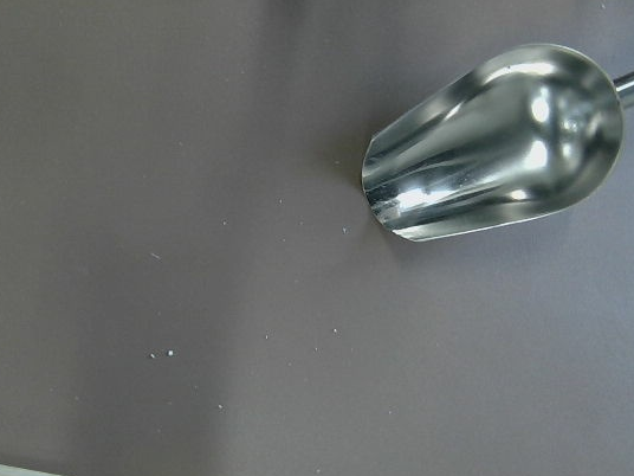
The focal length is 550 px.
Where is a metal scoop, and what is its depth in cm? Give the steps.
Location: (518, 140)
Edges: (491, 59), (565, 208)
Span in pixels = sqrt((565 - 491)^2 + (208 - 59)^2) = 166 px
Actual span: about 9.7 cm
Distance = focal length * actual span / span in pixels = 550 * 9.7 / 166 = 32.1 cm
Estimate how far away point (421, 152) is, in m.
0.330
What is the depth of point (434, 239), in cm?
34.7
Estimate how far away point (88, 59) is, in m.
0.341
